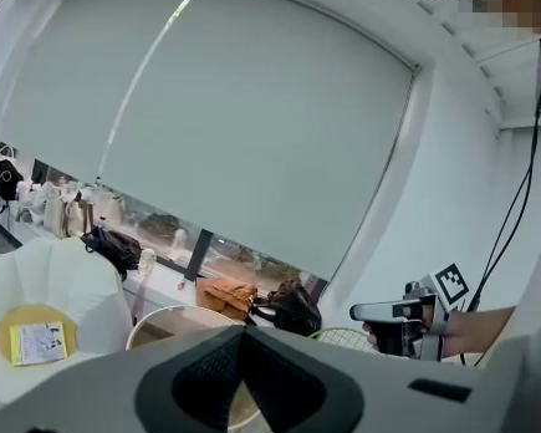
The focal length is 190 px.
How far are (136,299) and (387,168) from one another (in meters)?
1.829

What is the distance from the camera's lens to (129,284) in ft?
2.806

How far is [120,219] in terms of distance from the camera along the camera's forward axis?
131.0 cm

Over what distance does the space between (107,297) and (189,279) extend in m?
0.595

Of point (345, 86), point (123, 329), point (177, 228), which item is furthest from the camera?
point (177, 228)

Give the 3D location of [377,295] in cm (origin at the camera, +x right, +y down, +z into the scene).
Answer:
(67.2, 46.7, 103.9)

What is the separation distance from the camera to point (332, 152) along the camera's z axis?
1140 mm

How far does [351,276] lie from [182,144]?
1306 mm

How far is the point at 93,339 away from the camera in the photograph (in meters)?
0.470

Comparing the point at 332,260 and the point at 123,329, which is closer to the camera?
the point at 123,329

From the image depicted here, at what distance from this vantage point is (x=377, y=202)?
3.943 ft

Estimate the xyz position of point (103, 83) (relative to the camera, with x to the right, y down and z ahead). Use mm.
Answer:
(-1103, -978, 862)

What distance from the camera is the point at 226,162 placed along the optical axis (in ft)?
3.459

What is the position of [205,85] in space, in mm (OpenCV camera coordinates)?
(-363, -809, 983)

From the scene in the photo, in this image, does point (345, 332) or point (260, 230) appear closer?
point (345, 332)

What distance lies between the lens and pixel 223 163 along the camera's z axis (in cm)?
105.2

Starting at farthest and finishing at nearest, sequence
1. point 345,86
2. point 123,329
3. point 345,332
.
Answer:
point 345,86, point 345,332, point 123,329

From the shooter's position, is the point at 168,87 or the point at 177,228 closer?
the point at 168,87

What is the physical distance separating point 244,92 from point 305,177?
2.047 ft

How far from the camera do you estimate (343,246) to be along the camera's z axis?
48.27 inches

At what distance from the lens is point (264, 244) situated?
44.88 inches

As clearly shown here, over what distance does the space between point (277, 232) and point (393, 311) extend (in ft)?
3.018

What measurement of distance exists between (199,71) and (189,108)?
0.860 ft
